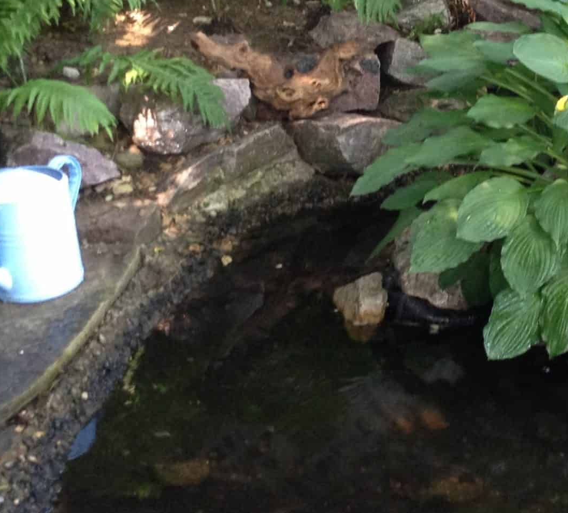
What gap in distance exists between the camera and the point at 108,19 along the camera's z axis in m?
4.73

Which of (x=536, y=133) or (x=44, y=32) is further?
(x=44, y=32)

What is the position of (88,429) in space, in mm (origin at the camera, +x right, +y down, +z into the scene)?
(-536, 472, 3269)

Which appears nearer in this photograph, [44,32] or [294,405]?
[294,405]

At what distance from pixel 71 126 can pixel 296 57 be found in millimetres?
1151

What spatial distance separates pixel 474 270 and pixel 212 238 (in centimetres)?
117

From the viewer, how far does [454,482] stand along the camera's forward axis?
9.83 ft

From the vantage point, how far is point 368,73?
474 cm

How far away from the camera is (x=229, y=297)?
3992 millimetres

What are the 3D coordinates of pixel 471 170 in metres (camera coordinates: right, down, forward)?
(0.70, -0.32, 4.19)

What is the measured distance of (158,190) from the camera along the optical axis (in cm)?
428

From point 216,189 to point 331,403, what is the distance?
1324mm

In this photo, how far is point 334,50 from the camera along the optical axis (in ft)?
15.4

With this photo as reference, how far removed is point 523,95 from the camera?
350 cm

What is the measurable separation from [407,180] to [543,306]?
4.65 feet

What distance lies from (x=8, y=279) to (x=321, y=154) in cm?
151

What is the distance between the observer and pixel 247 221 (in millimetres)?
4449

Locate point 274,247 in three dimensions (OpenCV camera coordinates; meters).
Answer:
(-0.03, -0.04, 4.32)

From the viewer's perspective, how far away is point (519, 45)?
124 inches

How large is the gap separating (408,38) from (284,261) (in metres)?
1.29
